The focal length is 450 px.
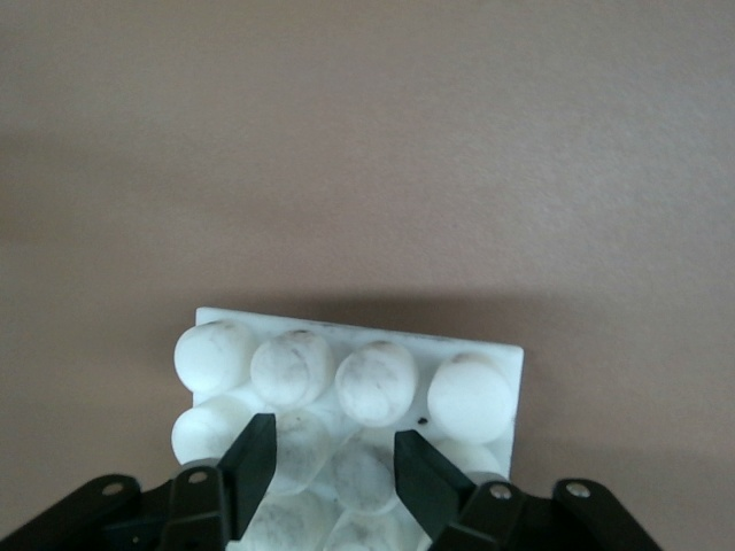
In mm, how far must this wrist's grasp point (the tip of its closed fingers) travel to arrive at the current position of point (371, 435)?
19

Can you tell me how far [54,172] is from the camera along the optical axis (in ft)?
0.658

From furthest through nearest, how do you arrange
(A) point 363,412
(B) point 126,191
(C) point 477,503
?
(B) point 126,191
(A) point 363,412
(C) point 477,503

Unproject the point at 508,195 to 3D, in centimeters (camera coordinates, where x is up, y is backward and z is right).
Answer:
(2.8, -15.3, 4.8)

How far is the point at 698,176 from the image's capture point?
13.9 cm

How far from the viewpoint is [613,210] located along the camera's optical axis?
146mm

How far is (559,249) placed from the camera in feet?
0.494

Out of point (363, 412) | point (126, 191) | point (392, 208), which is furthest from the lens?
point (126, 191)

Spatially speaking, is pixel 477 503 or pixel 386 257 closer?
pixel 477 503

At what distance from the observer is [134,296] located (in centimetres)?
19.3

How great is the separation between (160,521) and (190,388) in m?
0.060

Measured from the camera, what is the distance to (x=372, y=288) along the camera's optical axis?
0.548 ft

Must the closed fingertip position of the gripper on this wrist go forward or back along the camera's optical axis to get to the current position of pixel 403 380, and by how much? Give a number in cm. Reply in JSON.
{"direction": "back", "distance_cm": 2.4}

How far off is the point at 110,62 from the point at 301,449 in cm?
18.0

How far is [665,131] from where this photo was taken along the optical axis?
141 mm

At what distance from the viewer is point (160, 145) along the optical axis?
0.186 metres

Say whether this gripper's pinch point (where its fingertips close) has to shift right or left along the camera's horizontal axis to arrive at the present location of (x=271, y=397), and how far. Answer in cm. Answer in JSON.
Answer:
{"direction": "left", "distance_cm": 2.2}

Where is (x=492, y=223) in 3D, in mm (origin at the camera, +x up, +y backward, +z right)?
(19, -155, 42)

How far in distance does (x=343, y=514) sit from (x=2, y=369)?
18.5cm

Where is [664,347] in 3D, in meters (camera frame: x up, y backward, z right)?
(-0.023, -0.144, 0.096)

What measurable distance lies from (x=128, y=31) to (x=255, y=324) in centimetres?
13.8

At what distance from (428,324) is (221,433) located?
0.269 ft

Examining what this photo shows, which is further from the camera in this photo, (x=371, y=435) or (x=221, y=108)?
(x=221, y=108)

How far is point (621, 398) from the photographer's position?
148 millimetres

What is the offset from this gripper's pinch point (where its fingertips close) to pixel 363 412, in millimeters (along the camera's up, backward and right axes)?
(17, 24, 9)

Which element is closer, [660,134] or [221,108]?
[660,134]

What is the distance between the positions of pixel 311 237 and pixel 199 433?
81mm
